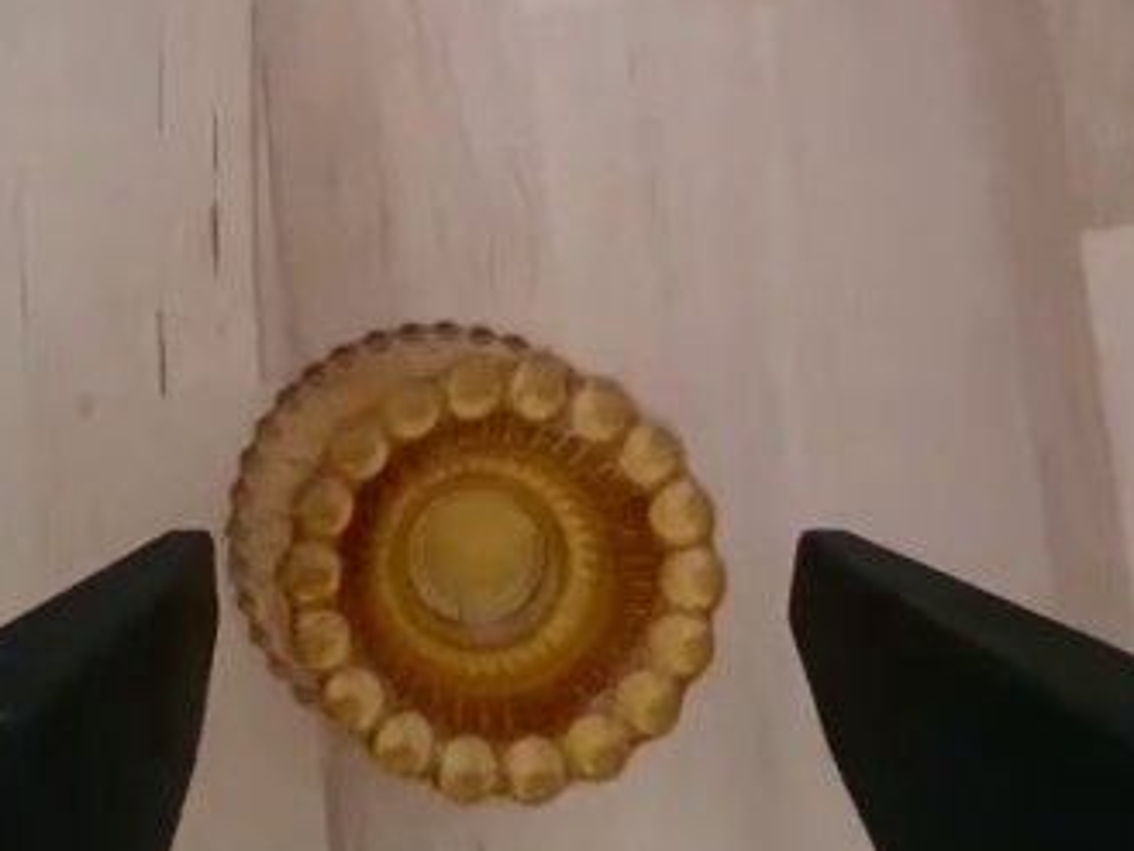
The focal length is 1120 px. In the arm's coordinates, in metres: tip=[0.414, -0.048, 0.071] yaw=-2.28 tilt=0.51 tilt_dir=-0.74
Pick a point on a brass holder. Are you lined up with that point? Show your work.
Brass holder: at (477, 570)
Spot straight below the gripper: (515, 591)
Offset right in the picture ≈ -0.004 m
Offset up in the picture ≈ 0.002 m
Picture right, in the arm's axes = (cos(yaw), sin(yaw)) = (cos(-2.28), sin(-2.28)) = (-0.651, -0.759)
Picture up, in the arm's axes = (-sin(yaw), cos(yaw)) = (0.759, -0.651)
Move = offset right × picture right + offset up × picture up = -0.004 × (-0.651, -0.759) + 0.002 × (0.759, -0.651) = (0.004, 0.002) m
Goal = tip + move = (0.414, -0.048) + (0.004, 0.002) = (0.418, -0.046) m
Length of the move = √(0.004² + 0.002²) = 0.004 m
Lined up (within 0.02 m)? 0.004 < 0.02, so yes
